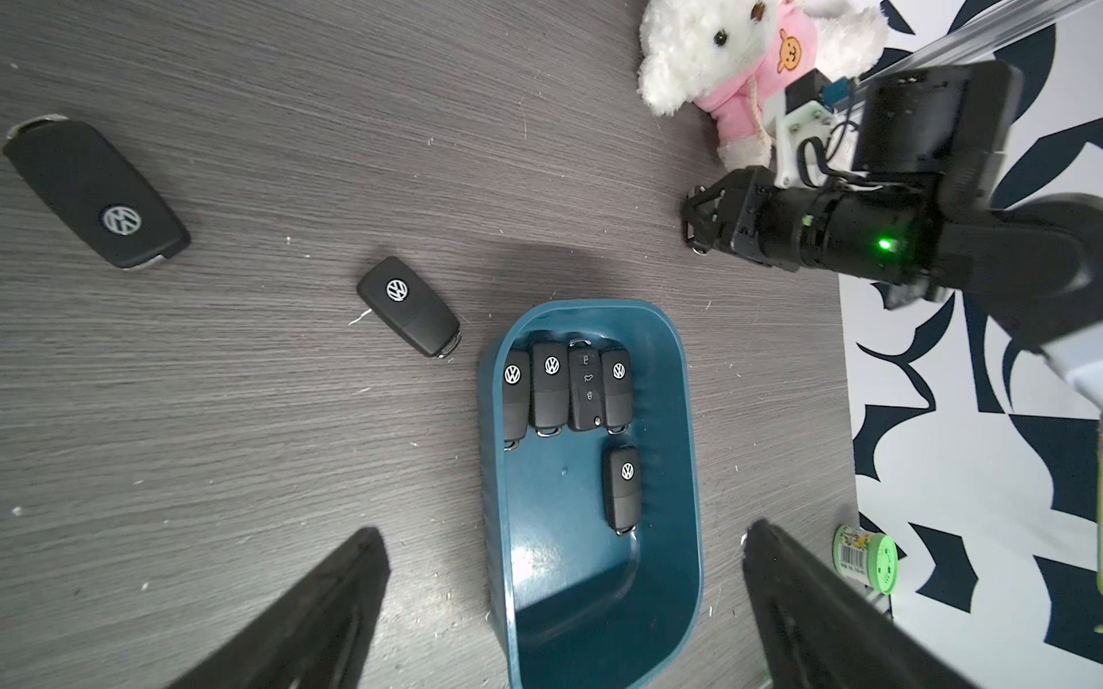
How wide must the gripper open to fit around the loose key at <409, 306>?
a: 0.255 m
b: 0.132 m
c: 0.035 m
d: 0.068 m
c: 0.035 m
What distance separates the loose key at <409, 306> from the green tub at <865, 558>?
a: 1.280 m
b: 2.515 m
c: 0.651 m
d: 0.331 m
c: 0.651 m
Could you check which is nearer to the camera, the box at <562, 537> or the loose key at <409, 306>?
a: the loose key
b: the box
a: the loose key
